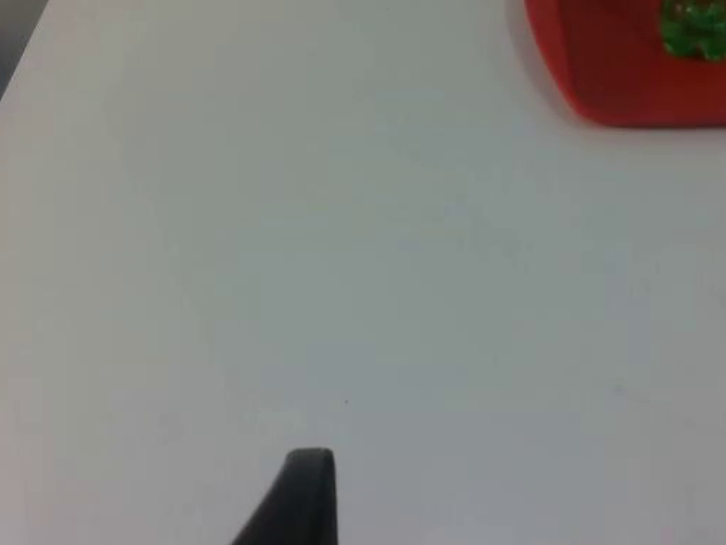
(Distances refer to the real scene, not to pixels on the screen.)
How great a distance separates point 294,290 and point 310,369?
55 mm

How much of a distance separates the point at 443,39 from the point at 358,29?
64 millimetres

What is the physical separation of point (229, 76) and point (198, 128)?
0.185 ft

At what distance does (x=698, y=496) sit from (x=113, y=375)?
0.300 meters

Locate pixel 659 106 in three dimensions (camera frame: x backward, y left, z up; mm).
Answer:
(-578, -194, 108)

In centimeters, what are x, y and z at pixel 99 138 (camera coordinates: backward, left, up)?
(-59.5, 17.8, 9.1)

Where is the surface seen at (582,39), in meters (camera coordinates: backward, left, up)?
(-0.621, -0.154, 0.164)

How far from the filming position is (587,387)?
1.488 ft

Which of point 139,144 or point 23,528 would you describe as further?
point 139,144

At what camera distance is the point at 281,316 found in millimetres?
492

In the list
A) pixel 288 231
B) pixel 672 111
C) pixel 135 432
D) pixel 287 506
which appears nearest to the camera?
pixel 287 506

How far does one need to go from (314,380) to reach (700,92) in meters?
0.331

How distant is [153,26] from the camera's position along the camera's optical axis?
0.674 m

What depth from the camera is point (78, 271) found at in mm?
520

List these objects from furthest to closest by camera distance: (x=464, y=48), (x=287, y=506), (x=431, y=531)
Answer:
(x=464, y=48), (x=431, y=531), (x=287, y=506)

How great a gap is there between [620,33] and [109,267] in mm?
391

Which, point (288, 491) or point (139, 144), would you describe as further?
point (139, 144)

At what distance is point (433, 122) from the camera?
0.588 m

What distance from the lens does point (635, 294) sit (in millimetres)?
490

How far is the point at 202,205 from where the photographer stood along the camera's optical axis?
1.806 ft

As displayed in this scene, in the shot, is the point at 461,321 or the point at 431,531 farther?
the point at 461,321

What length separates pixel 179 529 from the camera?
1.363ft

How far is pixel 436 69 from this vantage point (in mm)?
625
